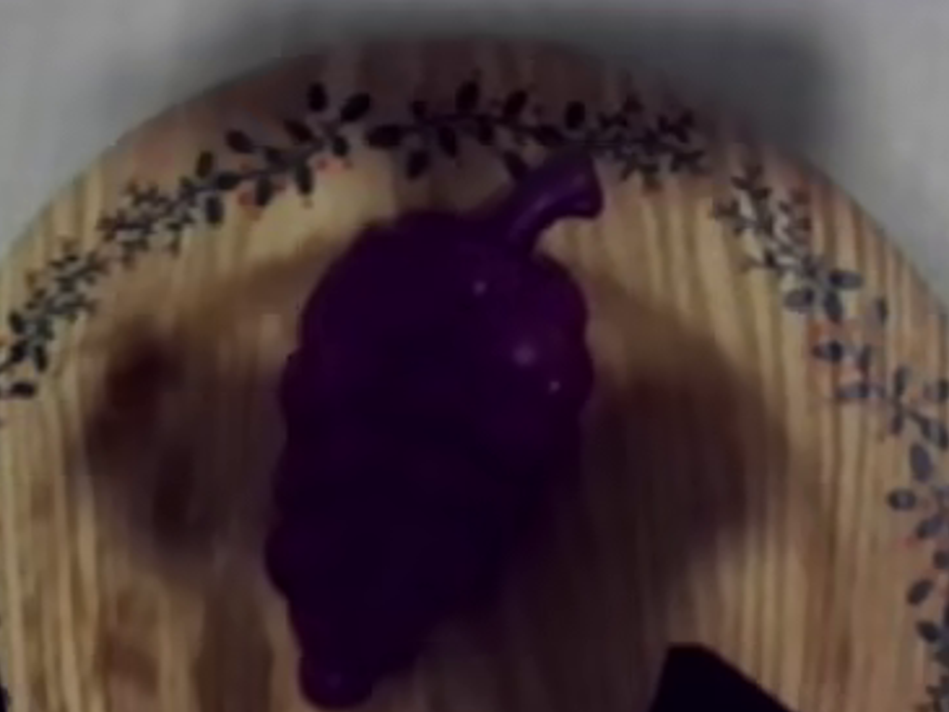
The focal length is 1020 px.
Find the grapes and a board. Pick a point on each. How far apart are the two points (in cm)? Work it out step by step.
Grapes: pixel (430, 456), depth ≈ 19.8 cm
Board: pixel (770, 497), depth ≈ 22.1 cm
Difference in the image plane ≈ 8.1 cm
Depth difference = 22.1 - 19.8 = 2.3 cm
Distance = √(difference in the image plane² + depth difference²) = √(8.1² + 2.3²) = 8.4 cm
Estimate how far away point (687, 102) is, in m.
0.21
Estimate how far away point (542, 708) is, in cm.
24.7
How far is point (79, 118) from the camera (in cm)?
25.3
